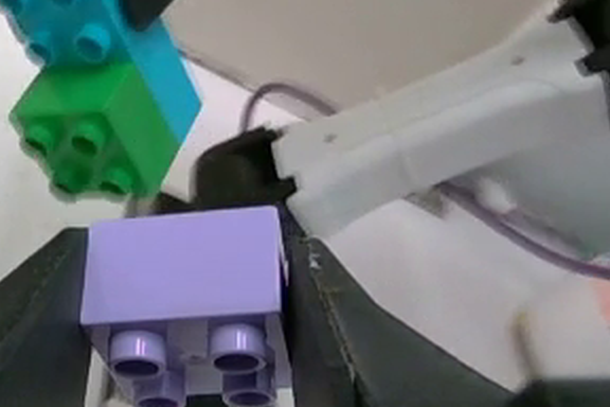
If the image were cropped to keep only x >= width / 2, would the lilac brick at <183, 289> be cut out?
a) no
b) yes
b
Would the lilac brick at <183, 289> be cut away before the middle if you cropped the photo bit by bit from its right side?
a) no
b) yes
a
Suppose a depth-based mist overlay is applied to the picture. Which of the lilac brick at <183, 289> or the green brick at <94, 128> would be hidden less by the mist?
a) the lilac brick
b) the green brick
a
